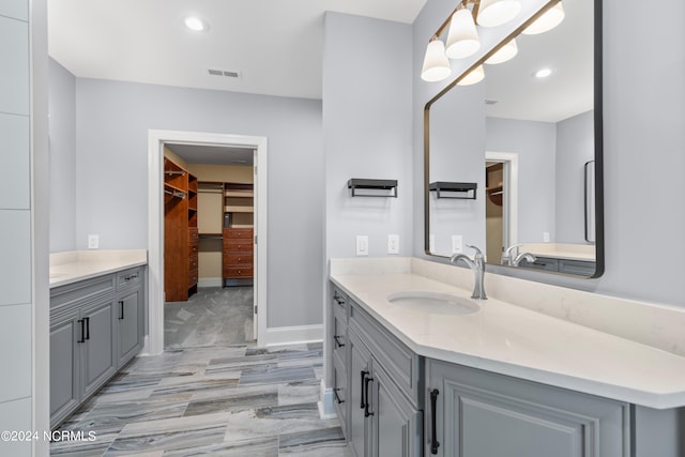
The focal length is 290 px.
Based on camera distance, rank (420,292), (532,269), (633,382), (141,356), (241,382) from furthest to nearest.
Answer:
(141,356) > (241,382) > (420,292) > (532,269) > (633,382)

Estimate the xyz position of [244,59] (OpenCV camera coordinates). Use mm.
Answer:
(-815, -1407, 2438)

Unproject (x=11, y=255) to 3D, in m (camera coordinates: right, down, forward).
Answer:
(-0.93, 0.08, 0.82)

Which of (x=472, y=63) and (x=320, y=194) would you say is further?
(x=320, y=194)

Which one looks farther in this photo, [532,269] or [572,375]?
[532,269]

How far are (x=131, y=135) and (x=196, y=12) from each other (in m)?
1.44

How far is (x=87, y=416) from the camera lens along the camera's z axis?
6.14ft

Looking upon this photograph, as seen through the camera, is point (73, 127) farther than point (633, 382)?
Yes

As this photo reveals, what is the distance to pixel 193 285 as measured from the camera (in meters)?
5.21

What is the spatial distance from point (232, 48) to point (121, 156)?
4.90 feet

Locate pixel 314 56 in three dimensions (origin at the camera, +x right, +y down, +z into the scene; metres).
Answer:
(-0.23, -1.43, 2.42)

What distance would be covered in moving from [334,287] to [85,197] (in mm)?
2563

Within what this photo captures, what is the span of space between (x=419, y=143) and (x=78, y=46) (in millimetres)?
2672

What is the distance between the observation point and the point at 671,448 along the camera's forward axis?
0.57 m

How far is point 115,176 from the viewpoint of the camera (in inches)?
108

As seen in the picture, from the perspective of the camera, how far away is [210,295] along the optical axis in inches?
201

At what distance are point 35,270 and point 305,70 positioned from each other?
2.39 meters

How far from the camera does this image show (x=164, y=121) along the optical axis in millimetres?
2828

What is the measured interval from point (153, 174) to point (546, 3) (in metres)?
3.08

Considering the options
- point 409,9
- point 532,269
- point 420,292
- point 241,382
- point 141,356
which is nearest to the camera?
point 532,269

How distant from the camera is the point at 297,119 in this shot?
10.2 ft

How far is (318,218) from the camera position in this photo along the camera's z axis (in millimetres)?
3150

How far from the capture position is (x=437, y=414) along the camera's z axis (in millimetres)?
781
